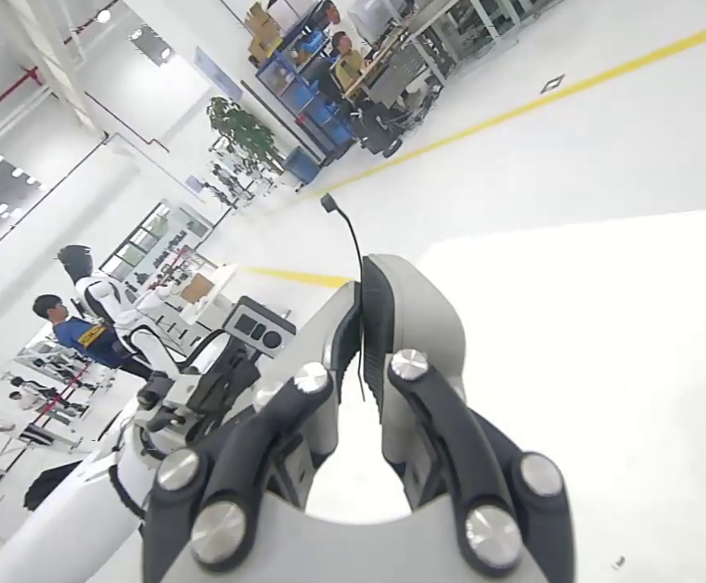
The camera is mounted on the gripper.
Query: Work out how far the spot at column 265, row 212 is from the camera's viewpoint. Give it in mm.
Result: I'd estimate 6140 mm.
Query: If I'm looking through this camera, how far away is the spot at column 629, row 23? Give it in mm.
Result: Looks like 2031 mm.
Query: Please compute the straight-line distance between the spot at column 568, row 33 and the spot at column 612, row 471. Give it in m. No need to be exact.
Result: Looks like 3.27 m.
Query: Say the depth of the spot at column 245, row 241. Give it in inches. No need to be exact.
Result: Close to 236 in.
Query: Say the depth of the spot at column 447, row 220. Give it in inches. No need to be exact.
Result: Approximately 86 in.
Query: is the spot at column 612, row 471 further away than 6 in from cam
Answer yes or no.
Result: Yes.
